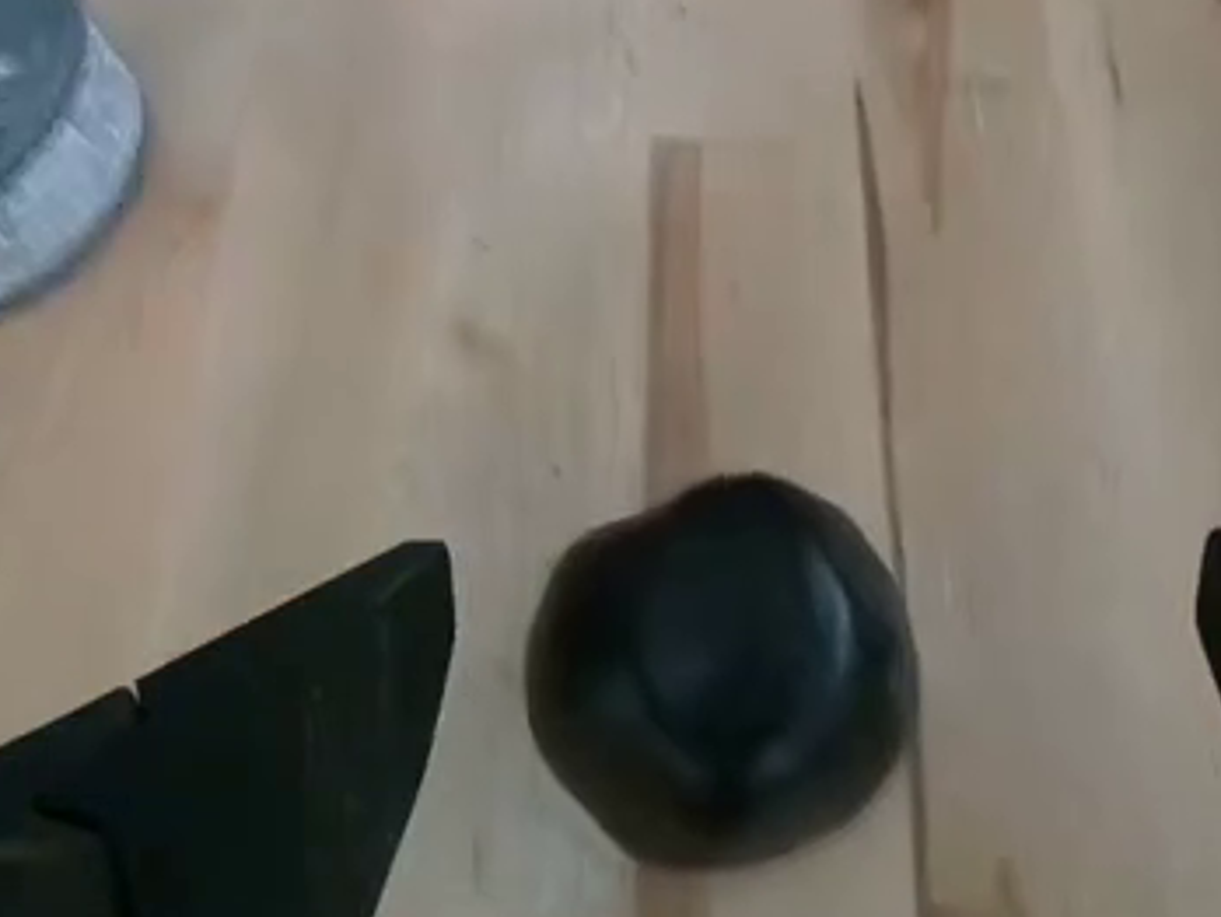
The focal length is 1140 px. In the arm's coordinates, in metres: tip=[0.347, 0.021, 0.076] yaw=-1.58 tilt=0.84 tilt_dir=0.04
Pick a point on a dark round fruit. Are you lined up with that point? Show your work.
Dark round fruit: at (715, 701)
Spot straight below the gripper: (849, 694)
Gap right in the image ≈ -0.017 m
Gap up in the image ≈ -0.002 m
Image right, in the arm's axes = (cos(yaw), sin(yaw)) = (cos(-1.58), sin(-1.58)) = (-0.009, -1.000)
Image up, in the arm's axes = (-sin(yaw), cos(yaw)) = (1.000, -0.009)
Move = gap right × image right + gap up × image up = -0.017 × (-0.009, -1.000) + (-0.002) × (1.000, -0.009) = (-0.002, 0.017) m
Goal = tip + move = (0.347, 0.021) + (-0.002, 0.017) = (0.345, 0.038) m
Distance to move = √((-0.002)² + 0.017²) = 0.017 m
Lined up (within 0.02 m)? 0.017 < 0.02, so yes
